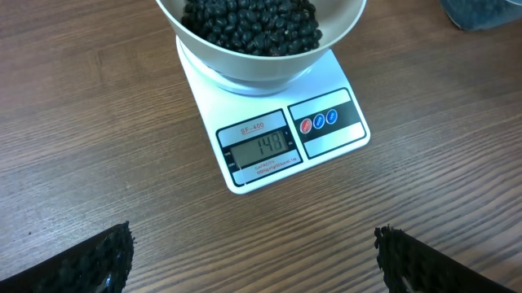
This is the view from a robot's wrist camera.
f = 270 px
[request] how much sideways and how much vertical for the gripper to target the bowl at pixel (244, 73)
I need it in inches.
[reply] left 0.5 / up 1.4
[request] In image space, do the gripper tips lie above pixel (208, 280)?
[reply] yes
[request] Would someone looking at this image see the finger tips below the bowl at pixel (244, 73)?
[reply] yes
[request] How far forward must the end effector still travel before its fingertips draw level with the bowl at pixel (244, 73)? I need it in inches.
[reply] 5.2
